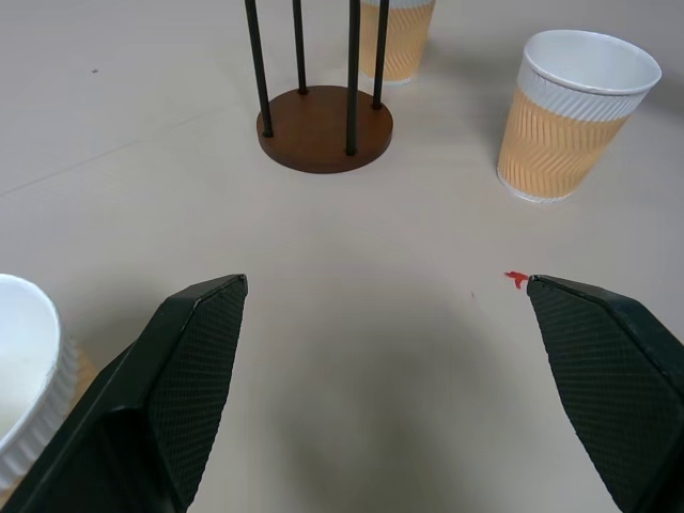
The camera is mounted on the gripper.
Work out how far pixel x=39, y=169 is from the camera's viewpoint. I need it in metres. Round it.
0.31 metres
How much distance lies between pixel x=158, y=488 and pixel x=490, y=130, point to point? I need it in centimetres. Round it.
34 centimetres
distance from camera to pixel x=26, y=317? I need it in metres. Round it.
0.14 metres
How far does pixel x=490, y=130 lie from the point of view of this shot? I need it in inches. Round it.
13 inches
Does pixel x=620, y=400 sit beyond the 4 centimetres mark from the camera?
yes
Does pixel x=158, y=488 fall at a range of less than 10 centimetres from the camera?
yes
